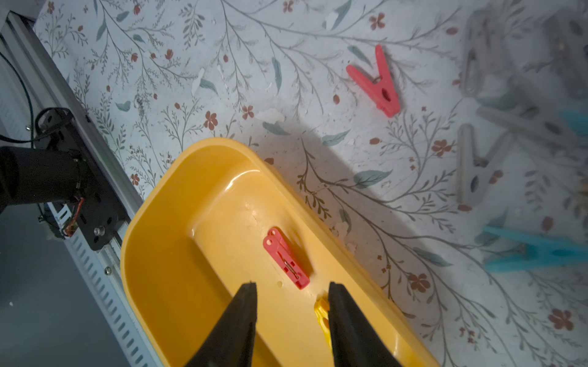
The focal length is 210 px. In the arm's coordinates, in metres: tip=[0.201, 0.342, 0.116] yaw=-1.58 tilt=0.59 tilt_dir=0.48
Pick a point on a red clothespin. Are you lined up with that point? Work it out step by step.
Red clothespin: at (286, 257)
Where the gripper would land: (324, 244)
Offset right in the image ≈ -0.034 m
Offset up in the image ≈ -0.011 m
Image right, in the arm's axes = (cos(yaw), sin(yaw)) = (cos(-1.58), sin(-1.58)) = (-0.009, -1.000)
Image up, in the arm's axes = (-sin(yaw), cos(yaw)) = (1.000, -0.009)
Move = offset right × image right + offset up × image up = -0.034 × (-0.009, -1.000) + (-0.011) × (1.000, -0.009) = (-0.011, 0.034) m
Target = tip + move = (0.201, 0.342) + (-0.011, 0.034) = (0.190, 0.376) m
Length of the move = √((-0.011)² + 0.034²) = 0.036 m
Lined up (within 0.02 m)? 0.036 ≥ 0.02, so no
